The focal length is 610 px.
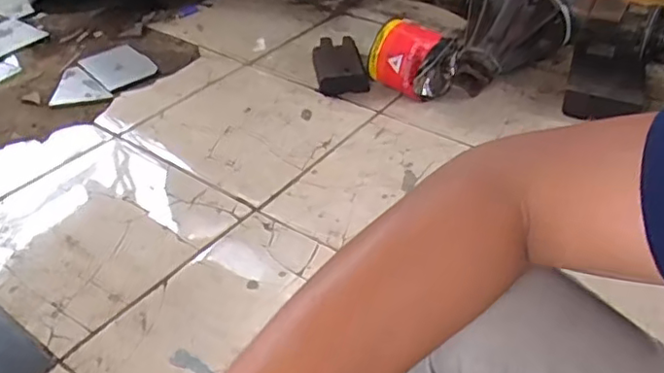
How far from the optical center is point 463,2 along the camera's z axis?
1.531 m

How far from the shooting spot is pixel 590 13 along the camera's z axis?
1.358m

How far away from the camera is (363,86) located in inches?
57.61

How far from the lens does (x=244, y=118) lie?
1.374 metres

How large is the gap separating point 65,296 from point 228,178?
37.4 centimetres

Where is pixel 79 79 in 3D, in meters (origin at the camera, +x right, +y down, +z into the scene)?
(-0.628, -0.268, 1.526)

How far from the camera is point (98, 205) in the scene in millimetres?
1158

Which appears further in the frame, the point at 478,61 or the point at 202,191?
the point at 478,61

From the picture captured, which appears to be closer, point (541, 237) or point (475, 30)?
point (541, 237)

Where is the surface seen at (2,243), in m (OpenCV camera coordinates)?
(-0.571, 0.098, 1.075)

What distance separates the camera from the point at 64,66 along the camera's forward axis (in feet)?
5.155

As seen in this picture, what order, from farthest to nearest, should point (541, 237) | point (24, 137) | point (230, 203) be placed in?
point (24, 137) > point (230, 203) > point (541, 237)

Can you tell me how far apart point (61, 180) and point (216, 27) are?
0.827m

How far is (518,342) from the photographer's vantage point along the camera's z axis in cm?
31.4

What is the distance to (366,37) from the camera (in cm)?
180.6

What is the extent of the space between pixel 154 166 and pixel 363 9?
0.913 metres

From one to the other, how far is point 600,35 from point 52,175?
121.2 cm

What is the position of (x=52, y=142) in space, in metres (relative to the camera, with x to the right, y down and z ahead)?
(-0.586, -0.093, 1.290)

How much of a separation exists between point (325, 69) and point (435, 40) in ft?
0.878

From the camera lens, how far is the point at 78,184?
3.913ft

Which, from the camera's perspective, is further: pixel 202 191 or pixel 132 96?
pixel 132 96

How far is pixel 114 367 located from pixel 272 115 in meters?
0.666

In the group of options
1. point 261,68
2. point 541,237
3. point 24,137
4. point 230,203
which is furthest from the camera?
point 261,68
